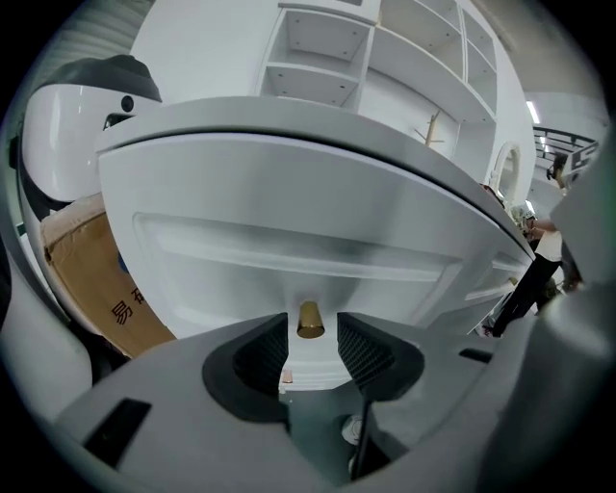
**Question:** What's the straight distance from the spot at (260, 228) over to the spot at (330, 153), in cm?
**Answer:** I get 5.8 centimetres.

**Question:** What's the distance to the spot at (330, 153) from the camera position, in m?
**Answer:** 0.063 metres.

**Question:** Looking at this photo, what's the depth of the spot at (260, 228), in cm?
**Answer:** Its depth is about 8.7 centimetres.

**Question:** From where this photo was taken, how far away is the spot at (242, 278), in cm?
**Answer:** 10.2 centimetres or so.

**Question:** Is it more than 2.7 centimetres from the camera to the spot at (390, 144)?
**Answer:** Yep.

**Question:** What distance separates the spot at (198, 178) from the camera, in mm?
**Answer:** The depth is 68 millimetres.

